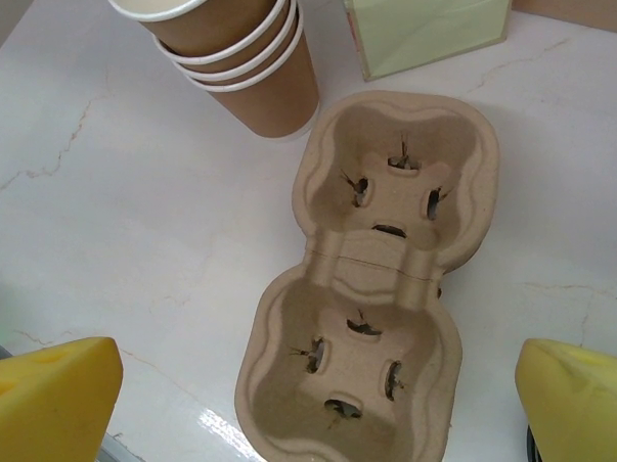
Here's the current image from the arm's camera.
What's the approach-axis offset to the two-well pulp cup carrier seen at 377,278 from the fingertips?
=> 10.2 centimetres
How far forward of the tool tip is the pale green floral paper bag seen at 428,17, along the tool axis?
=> 23.0 centimetres
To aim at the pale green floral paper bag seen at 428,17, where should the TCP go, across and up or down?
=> 7.3 centimetres to the right; 7.1 centimetres up
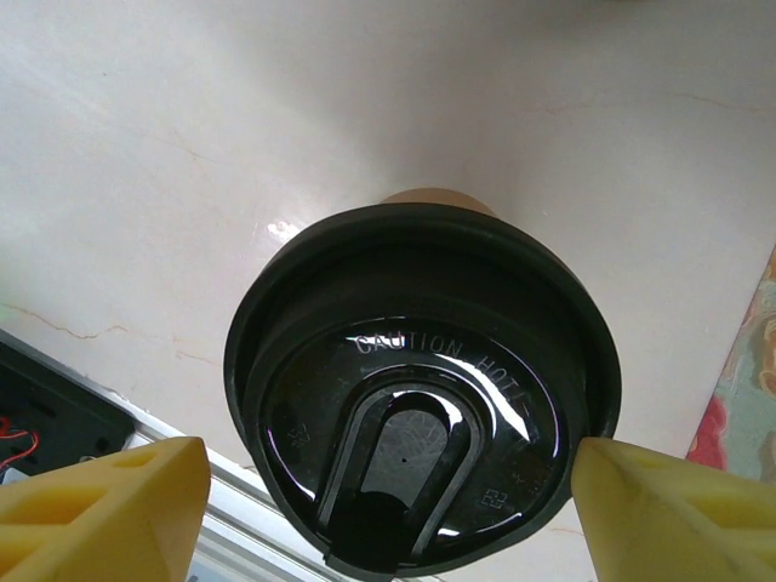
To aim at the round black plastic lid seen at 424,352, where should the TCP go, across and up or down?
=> 0.6 centimetres to the right; 2.3 centimetres up
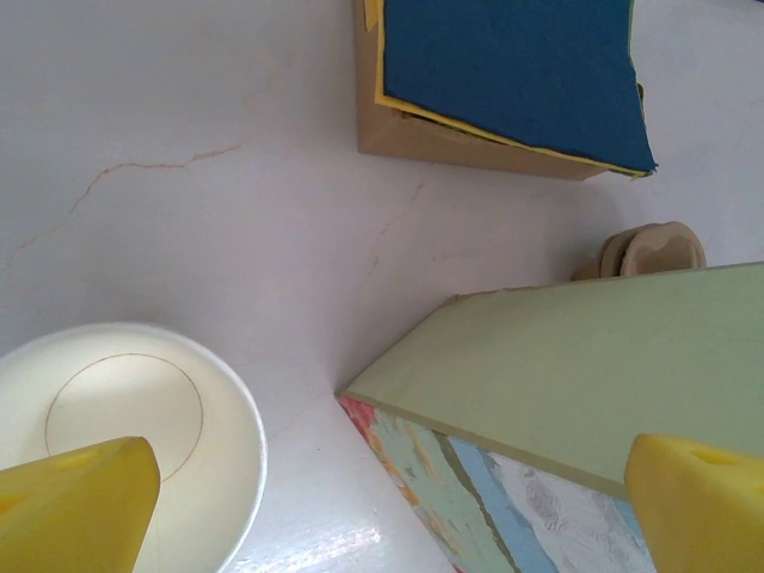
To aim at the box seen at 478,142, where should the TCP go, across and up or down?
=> 5.5 centimetres to the right; 2.7 centimetres up
